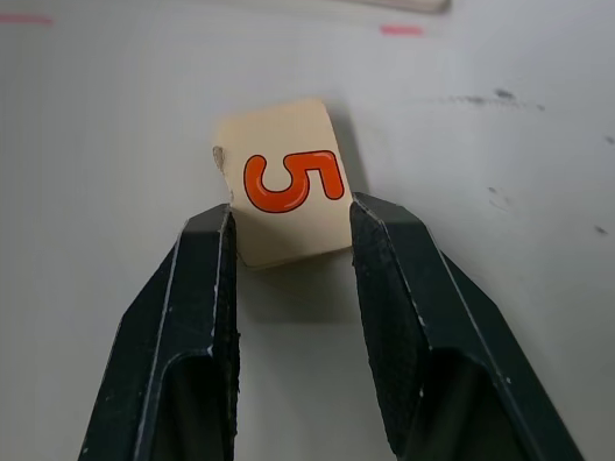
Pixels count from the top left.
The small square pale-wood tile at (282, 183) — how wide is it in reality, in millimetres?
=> 27mm
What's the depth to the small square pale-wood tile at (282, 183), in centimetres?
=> 10.1cm
